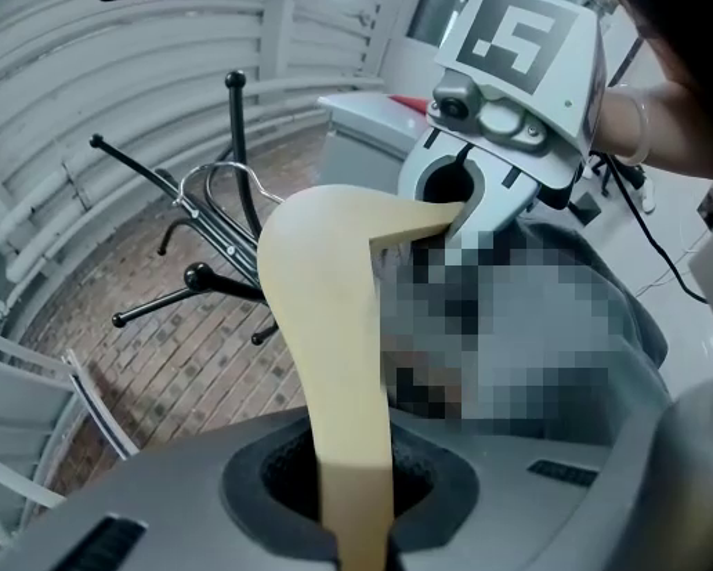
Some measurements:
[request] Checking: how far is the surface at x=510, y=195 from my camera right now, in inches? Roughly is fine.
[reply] Approx. 4in.
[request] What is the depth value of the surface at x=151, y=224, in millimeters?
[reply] Approx. 752mm.
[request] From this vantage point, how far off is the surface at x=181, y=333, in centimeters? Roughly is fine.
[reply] Approx. 57cm.
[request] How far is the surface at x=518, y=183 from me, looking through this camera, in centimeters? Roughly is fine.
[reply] Approx. 10cm.
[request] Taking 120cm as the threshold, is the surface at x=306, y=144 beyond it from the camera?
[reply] Yes.
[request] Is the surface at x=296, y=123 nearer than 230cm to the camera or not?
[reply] Yes.
